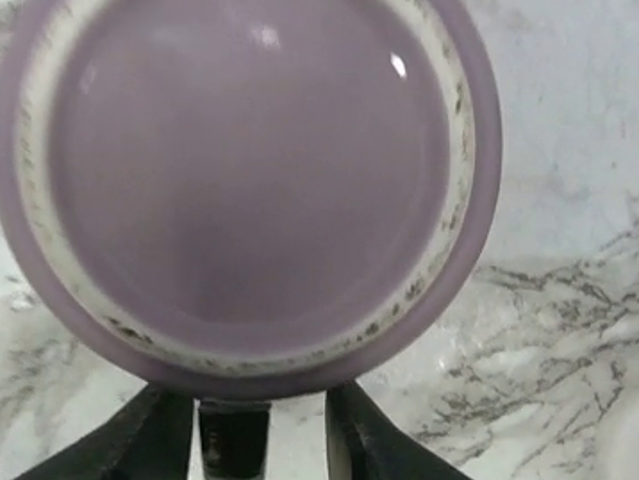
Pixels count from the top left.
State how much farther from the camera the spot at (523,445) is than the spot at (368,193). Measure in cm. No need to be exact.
Looks like 9 centimetres.

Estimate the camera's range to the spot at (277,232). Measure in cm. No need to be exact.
Maybe 12 centimetres.

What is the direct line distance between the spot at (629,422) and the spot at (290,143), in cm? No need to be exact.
15 centimetres

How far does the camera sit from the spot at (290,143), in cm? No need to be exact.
12 centimetres.

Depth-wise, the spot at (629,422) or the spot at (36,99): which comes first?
Should be the spot at (36,99).

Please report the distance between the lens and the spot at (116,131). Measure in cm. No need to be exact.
Looks like 12 centimetres.

